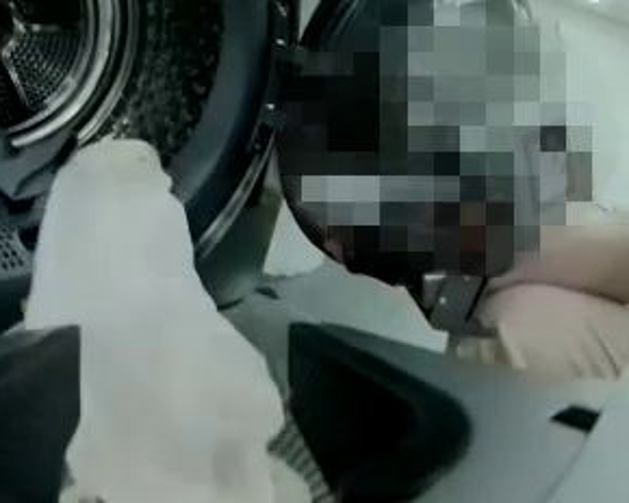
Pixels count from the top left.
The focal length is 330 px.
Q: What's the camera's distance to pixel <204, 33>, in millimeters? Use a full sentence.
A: The distance between the lens and pixel <204, 33> is 409 mm.
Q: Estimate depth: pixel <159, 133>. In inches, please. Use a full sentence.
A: Relative to the camera, pixel <159, 133> sits at a depth of 19.4 in.
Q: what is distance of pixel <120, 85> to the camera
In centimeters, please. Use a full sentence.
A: The distance from the camera to pixel <120, 85> is 52.1 cm.
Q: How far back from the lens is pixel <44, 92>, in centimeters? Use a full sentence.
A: The range from the camera to pixel <44, 92> is 42.4 cm.
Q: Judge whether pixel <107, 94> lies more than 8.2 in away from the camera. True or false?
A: True
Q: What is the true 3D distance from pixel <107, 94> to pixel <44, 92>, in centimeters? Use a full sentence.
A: The real-world distance between pixel <107, 94> and pixel <44, 92> is approximately 13.3 cm.
